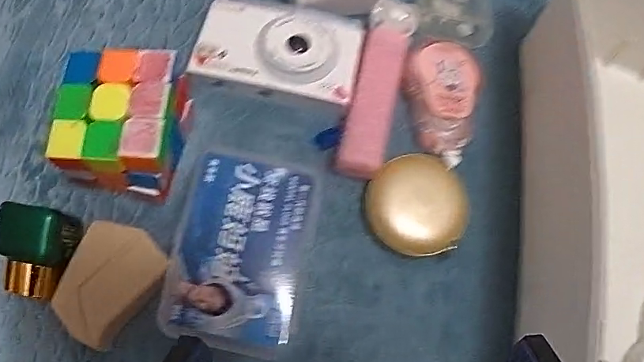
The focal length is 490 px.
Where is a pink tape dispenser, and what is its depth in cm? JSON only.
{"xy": [444, 91], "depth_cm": 26.6}
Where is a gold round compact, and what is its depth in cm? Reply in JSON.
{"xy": [416, 205], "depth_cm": 24.5}
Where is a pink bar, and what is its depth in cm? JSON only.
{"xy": [373, 107], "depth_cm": 24.9}
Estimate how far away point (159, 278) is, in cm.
20.6
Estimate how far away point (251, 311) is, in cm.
20.2
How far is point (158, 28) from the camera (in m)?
0.258
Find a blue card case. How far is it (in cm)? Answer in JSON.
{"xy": [241, 257], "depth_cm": 20.5}
